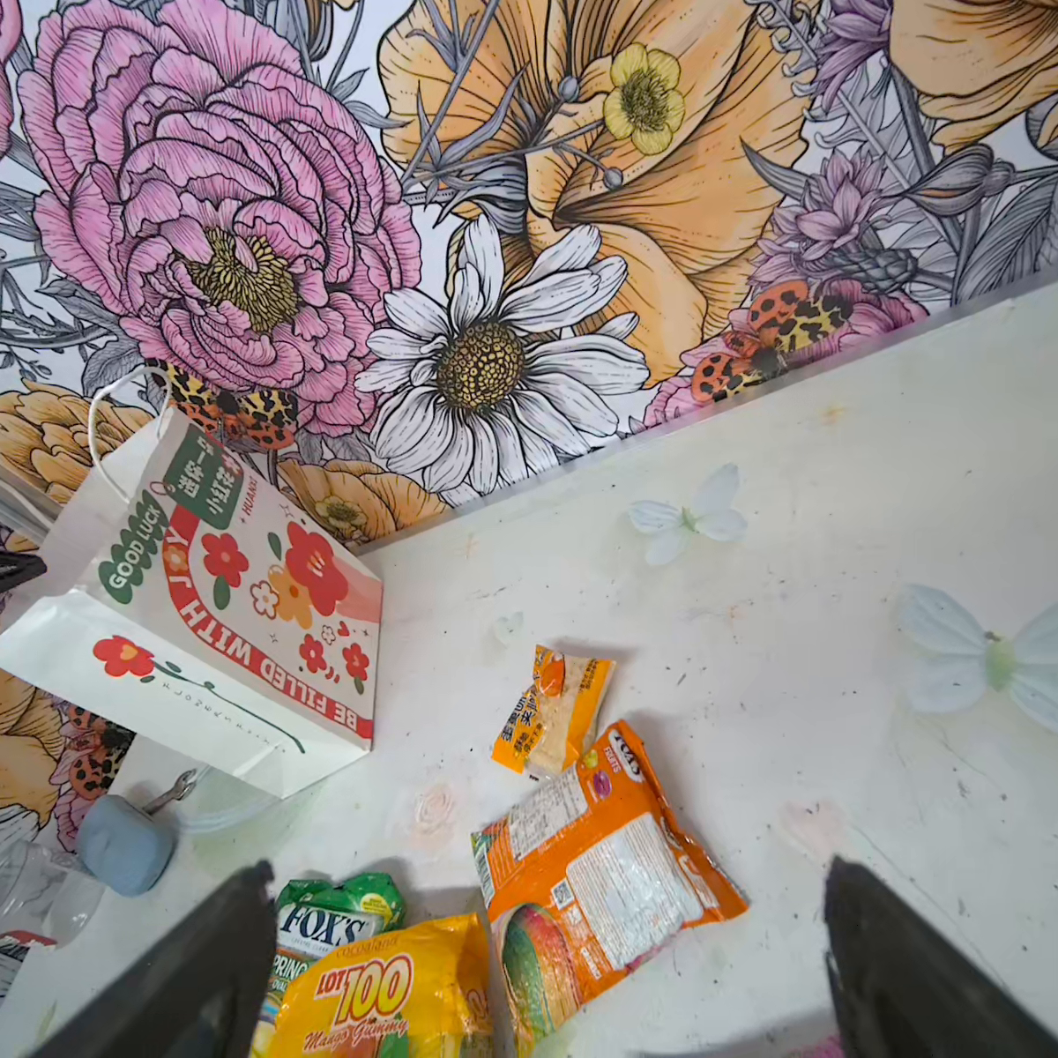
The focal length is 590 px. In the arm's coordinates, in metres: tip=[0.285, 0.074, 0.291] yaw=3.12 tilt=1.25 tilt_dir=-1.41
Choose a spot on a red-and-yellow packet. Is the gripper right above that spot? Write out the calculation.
Red-and-yellow packet: pixel (596, 875)
Spot straight below the gripper: (834, 1051)
Offset right in the picture ≈ -0.103 m
Offset up in the picture ≈ 0.080 m
Picture right, in the arm's axes = (cos(yaw), sin(yaw)) = (cos(3.12), sin(3.12)) = (-1.000, 0.022)
Picture up, in the arm's axes = (-sin(yaw), cos(yaw)) = (-0.022, -1.000)
Move = offset right × picture right + offset up × picture up = -0.103 × (-1.000, 0.022) + 0.080 × (-0.022, -1.000) = (0.101, -0.082) m
Goal = tip + move = (0.285, 0.074) + (0.101, -0.082) = (0.386, -0.008) m
Length of the move = √(0.101² + (-0.082)²) = 0.130 m
Lined up (within 0.02 m)? 0.130 ≥ 0.02, so no
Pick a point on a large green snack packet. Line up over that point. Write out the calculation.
Large green snack packet: pixel (326, 916)
Spot straight below the gripper: (834, 1051)
Offset right in the picture ≈ -0.332 m
Offset up in the picture ≈ 0.089 m
Picture right, in the arm's axes = (cos(yaw), sin(yaw)) = (cos(3.12), sin(3.12)) = (-1.000, 0.022)
Picture up, in the arm's axes = (-sin(yaw), cos(yaw)) = (-0.022, -1.000)
Move = offset right × picture right + offset up × picture up = -0.332 × (-1.000, 0.022) + 0.089 × (-0.022, -1.000) = (0.330, -0.096) m
Goal = tip + move = (0.285, 0.074) + (0.330, -0.096) = (0.615, -0.022) m
Length of the move = √(0.330² + (-0.096)²) = 0.344 m
Lined up before moving (within 0.02 m)? 0.344 ≥ 0.02, so no
